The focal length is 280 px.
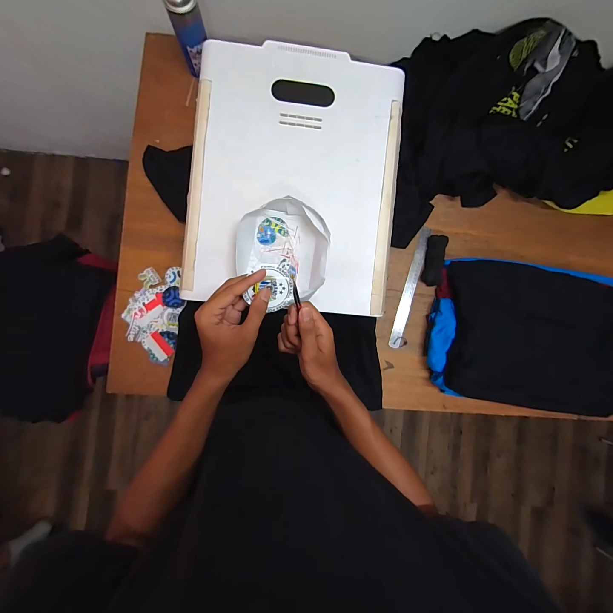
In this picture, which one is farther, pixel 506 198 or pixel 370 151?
pixel 506 198

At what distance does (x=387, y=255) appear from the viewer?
0.573m

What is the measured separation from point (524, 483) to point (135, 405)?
7.089ft

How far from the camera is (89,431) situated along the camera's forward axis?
1383 millimetres

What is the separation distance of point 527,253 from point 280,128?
28.47 inches

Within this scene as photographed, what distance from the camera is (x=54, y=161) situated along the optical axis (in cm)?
143.8

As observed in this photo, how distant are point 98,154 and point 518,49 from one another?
175.1 centimetres

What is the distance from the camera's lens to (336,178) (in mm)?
552

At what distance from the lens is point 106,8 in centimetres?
122.0

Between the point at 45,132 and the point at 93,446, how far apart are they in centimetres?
153.3

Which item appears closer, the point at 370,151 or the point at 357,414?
the point at 357,414

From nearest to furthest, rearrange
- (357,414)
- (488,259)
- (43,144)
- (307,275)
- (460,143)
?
(357,414)
(307,275)
(460,143)
(488,259)
(43,144)

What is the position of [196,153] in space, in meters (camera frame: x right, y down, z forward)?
(-0.211, -0.293, 0.544)

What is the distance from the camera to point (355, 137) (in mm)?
558

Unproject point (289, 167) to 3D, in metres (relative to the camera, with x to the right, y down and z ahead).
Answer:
(-0.033, -0.269, 0.550)

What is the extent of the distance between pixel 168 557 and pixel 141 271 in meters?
0.583

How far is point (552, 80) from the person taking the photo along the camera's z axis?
0.619 m

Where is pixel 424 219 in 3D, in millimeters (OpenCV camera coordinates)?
(305, -225, 735)

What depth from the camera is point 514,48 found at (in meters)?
0.624

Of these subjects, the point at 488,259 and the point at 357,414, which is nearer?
the point at 357,414

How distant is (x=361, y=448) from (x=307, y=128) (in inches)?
22.79

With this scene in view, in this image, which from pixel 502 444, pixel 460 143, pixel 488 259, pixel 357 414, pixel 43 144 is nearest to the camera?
pixel 357 414

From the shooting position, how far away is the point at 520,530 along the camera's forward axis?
1542 mm
